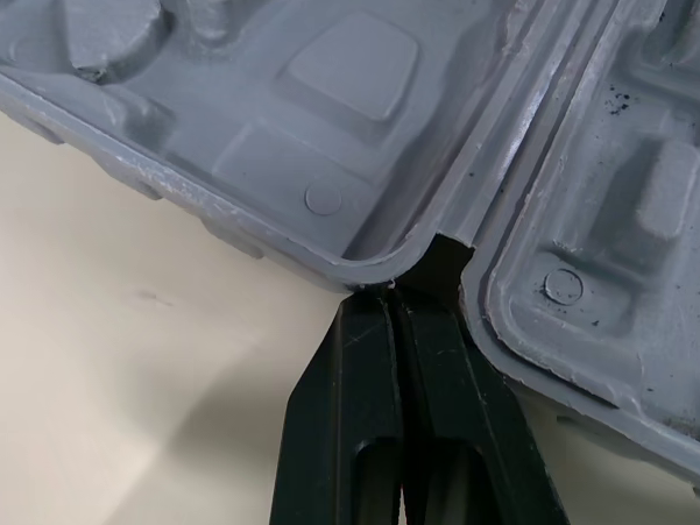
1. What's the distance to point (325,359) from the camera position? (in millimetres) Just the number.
69
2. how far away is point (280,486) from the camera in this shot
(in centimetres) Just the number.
5.4
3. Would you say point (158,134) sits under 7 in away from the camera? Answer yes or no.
yes
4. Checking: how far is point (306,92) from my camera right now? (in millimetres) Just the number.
113
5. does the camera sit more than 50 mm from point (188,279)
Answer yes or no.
yes
